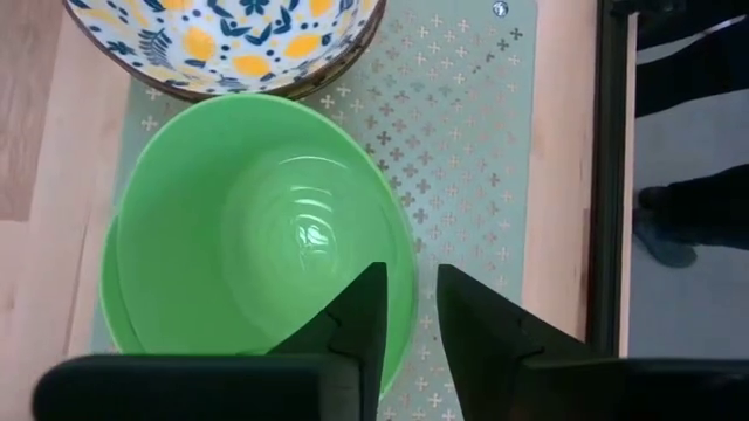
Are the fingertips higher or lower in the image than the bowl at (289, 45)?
In the image, the fingertips appear lower than the bowl at (289, 45).

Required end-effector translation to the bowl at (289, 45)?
Measured from the fingertips in the gripper frame, the bowl at (289, 45) lies 51 millimeters to the left, 68 millimeters up and 102 millimeters forward.

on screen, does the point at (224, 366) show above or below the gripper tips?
In the photo, the point at (224, 366) is below the gripper tips.

